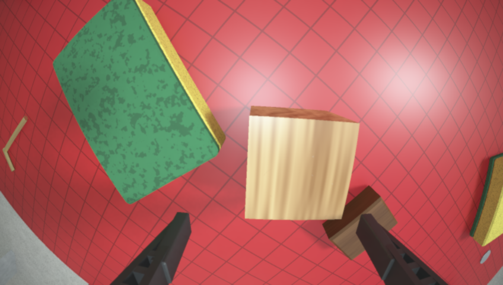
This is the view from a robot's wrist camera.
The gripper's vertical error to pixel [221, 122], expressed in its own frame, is 0.04 m up.
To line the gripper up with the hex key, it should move 0.23 m left and 0.02 m up.
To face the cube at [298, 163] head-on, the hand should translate 0.01 m right and 0.03 m up.
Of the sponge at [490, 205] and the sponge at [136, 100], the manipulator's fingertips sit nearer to the sponge at [136, 100].
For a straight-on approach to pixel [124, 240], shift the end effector 0.11 m left and 0.06 m down.
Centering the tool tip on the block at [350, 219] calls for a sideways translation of 0.05 m right.
